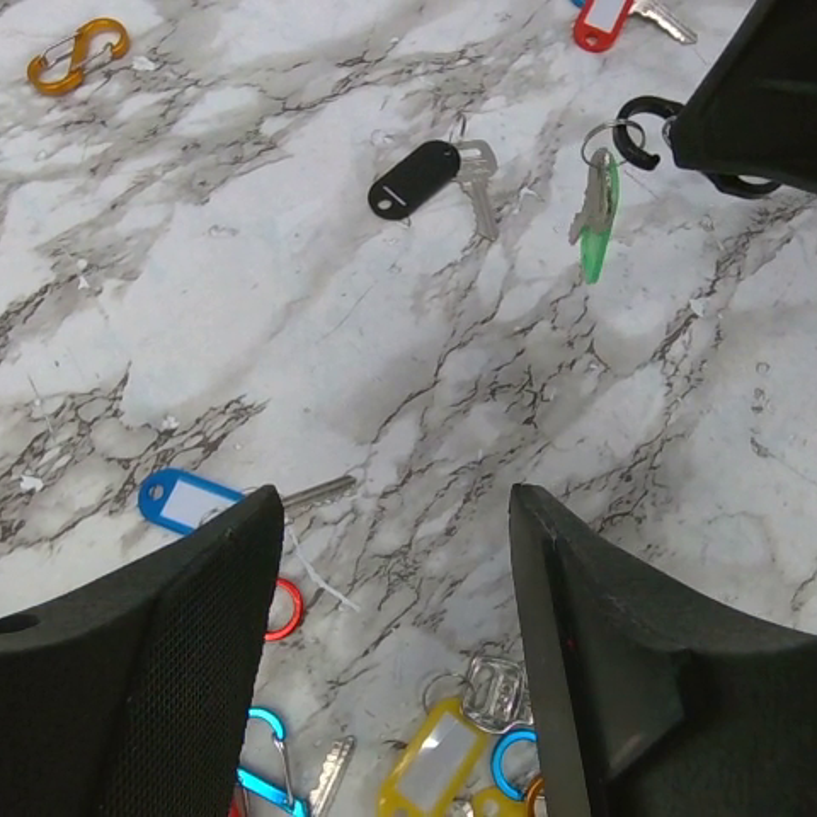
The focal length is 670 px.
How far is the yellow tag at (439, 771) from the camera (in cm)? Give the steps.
Real span: about 2.3 cm
Edges: (405, 749), (462, 787)
Span in the image = sqrt((462 - 405)^2 + (787 - 749)^2) = 69 px
Depth = focal length * real span / span in the image = 670 * 2.3 / 69 = 22.3 cm
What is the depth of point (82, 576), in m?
0.24
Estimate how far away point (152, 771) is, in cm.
7.7
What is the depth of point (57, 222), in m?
0.29
